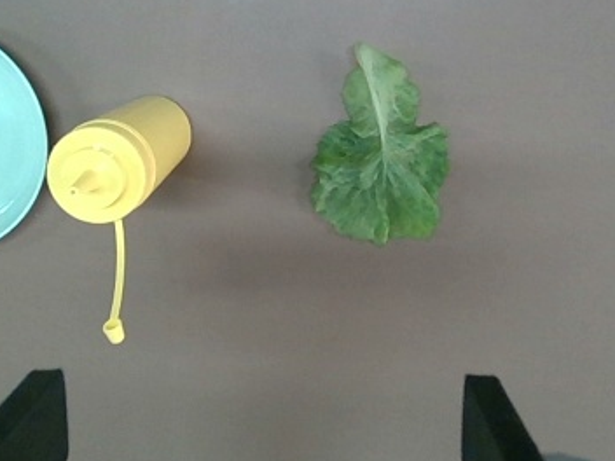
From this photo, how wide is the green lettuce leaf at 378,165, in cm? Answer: 10.6 cm
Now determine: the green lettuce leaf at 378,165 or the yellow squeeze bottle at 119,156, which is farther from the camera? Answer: The green lettuce leaf
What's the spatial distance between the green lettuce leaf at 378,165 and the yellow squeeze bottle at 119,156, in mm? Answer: 229 mm
